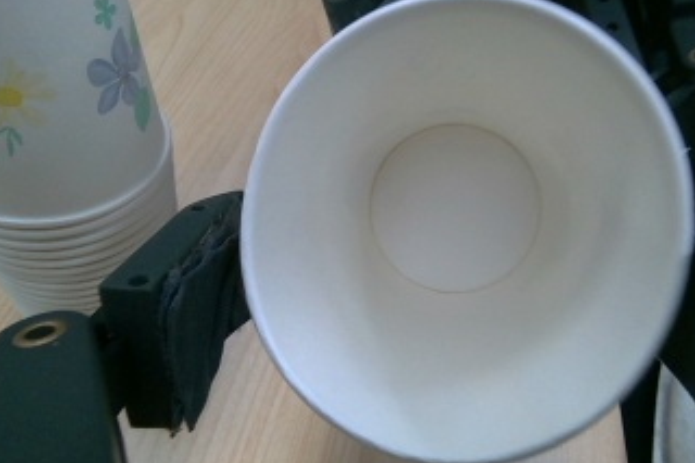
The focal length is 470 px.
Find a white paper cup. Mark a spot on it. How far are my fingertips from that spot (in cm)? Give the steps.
Where the fingertips would meet: at (422, 221), depth: about 11.2 cm
White paper cup: at (468, 207), depth: about 11.4 cm
Forward = object depth - fingertip depth = 11.4 - 11.2 = 0.2 cm
Right of the fingertips: about 1.1 cm
Down from the fingertips: about -0.3 cm
Total distance = sqrt(forward^2 + right^2 + down^2) = sqrt(0.2^2 + 1.1^2 + (-0.3)^2) = 1.2 cm
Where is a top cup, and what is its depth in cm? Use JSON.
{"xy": [42, 140], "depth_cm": 12.4}
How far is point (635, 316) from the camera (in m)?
0.074
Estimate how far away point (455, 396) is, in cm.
8.3
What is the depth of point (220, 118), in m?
0.317
